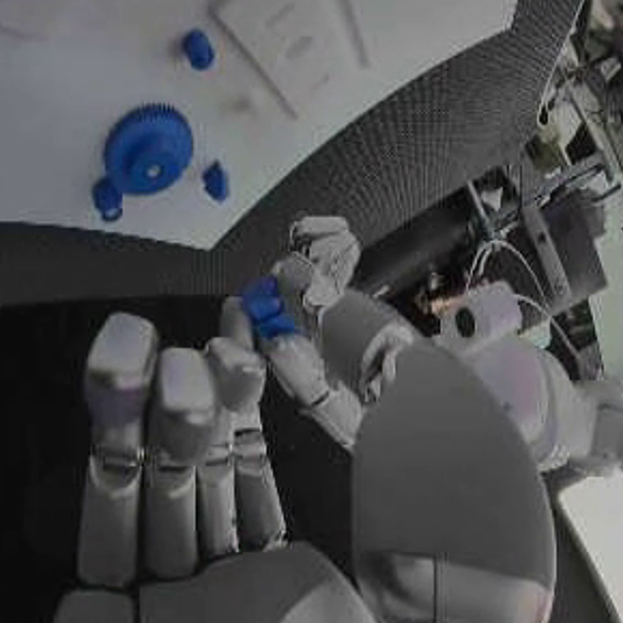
Looking at the blue gear @ (147,147) and the surface at (288,157), what sits nearer the lens is the blue gear @ (147,147).
Comparing how far the surface at (177,84) and the surface at (224,89) are from the camera, the farther is the surface at (224,89).
The 3D distance between the blue gear @ (147,147) and the surface at (224,89) comes to 5.9 cm.
For the surface at (370,71) versus the surface at (243,63), closer to the camera is the surface at (243,63).
Along the camera's viewing axis, the surface at (411,136) is 34.4 cm out.
